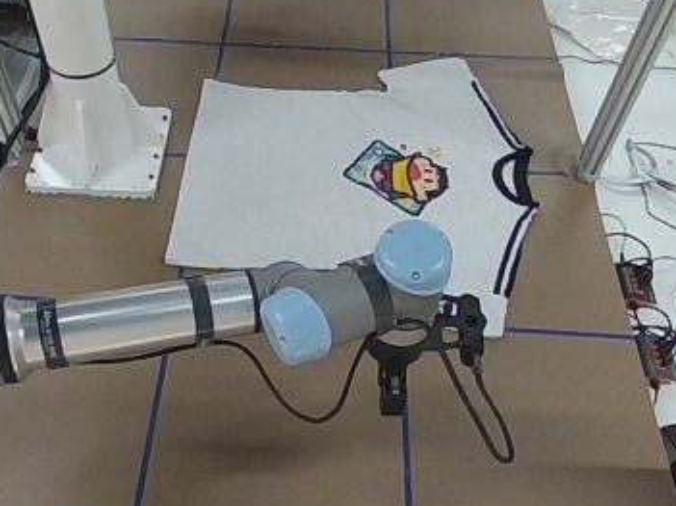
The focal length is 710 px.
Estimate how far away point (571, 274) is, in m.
1.304
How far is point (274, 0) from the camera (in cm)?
183.1
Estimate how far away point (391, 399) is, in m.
0.862
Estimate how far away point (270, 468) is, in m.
1.082
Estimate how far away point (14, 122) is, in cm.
141.1
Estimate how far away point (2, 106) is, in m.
1.379
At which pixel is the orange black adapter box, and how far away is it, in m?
(634, 278), 1.383 m
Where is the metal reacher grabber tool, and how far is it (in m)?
(642, 164), 1.620 m
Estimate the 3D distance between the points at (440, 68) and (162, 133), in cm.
66.9
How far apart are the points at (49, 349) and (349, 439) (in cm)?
52.3
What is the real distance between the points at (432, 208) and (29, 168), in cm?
81.4
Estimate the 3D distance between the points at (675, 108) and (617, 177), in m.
0.331
